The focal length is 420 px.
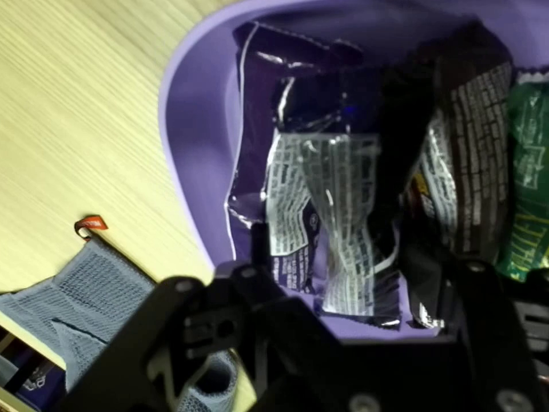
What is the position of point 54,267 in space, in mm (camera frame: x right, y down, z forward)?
(-206, 57, 384)

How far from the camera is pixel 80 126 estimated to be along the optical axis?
23.5 cm

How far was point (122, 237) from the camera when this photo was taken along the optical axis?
29.9 centimetres

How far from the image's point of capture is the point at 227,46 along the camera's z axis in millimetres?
165

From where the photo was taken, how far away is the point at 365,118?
12.4 cm

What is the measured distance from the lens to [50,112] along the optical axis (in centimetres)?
23.7

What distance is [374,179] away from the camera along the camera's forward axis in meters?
0.132

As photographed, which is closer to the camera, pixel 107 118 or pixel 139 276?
pixel 107 118

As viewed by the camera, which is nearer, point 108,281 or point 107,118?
point 107,118

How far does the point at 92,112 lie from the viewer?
22.3 cm

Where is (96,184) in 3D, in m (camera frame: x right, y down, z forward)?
(-0.115, -0.014, 0.267)

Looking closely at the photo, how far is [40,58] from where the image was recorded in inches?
8.29

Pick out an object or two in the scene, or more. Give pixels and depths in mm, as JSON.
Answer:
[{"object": "purple tray", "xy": [199, 121], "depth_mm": 192}, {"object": "pale printed panel", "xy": [345, 177], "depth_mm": 132}]

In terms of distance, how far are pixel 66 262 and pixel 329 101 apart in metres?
0.325

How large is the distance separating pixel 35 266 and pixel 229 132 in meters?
0.308

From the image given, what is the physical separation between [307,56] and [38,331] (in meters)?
0.541

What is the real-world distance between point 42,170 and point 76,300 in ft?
0.505
